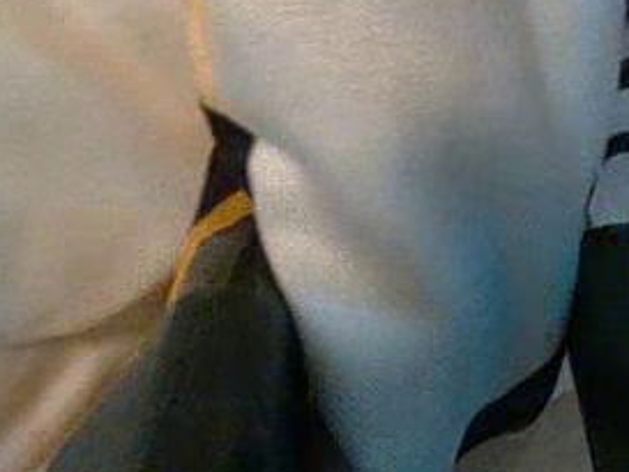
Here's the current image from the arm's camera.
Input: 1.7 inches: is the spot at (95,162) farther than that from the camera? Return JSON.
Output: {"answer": true}
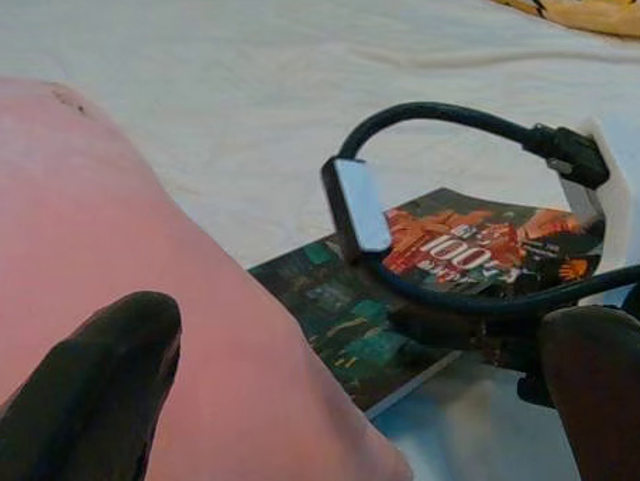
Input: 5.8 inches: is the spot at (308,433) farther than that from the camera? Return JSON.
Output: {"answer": true}
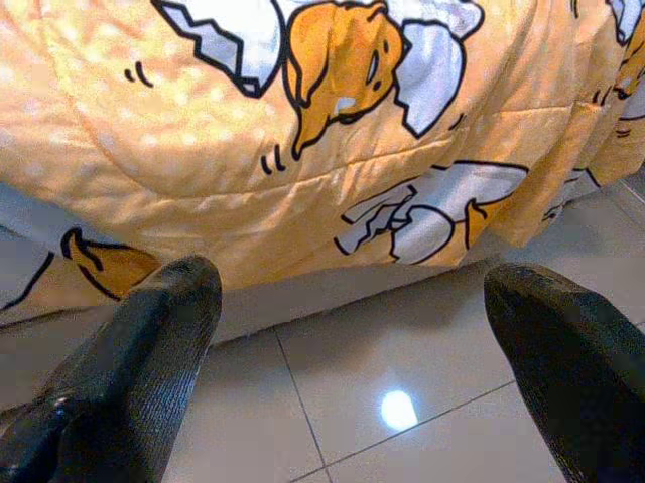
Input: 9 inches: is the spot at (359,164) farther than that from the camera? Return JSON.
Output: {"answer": true}
